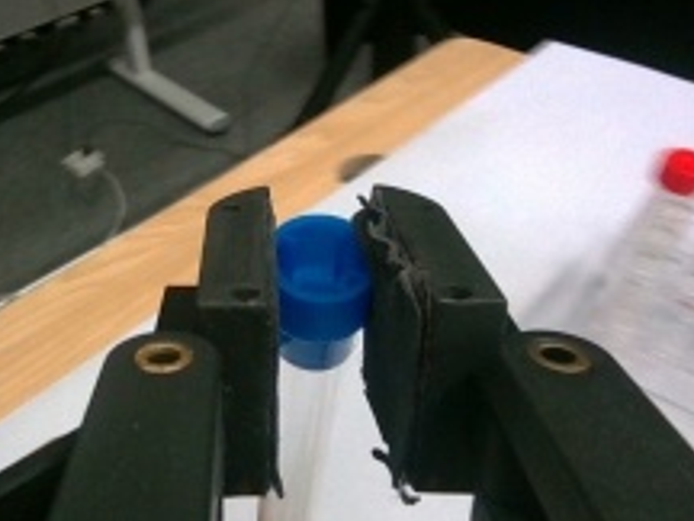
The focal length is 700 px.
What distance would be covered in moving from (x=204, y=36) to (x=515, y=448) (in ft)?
7.022

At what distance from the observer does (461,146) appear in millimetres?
544

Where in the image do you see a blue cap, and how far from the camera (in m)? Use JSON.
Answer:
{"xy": [319, 287], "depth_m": 0.092}

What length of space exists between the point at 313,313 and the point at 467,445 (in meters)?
0.024

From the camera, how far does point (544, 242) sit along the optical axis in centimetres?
46.3

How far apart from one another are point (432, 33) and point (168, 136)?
65.9 cm

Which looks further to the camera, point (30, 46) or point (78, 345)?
point (30, 46)

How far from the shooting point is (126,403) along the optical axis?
6.2cm

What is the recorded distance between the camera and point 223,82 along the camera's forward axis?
1.839 meters

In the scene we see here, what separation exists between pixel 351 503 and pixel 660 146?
1.209 ft

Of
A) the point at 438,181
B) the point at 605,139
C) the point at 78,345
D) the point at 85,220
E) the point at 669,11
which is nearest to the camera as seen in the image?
the point at 78,345

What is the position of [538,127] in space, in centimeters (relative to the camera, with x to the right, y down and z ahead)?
(14.6, -10.4, 56.1)

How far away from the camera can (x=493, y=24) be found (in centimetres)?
141.7

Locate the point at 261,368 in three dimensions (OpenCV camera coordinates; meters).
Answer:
(-0.010, 0.012, 0.076)

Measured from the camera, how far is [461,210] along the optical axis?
48.5cm

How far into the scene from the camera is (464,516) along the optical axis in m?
0.327

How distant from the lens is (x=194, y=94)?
1.711 m

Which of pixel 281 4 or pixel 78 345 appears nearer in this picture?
pixel 78 345
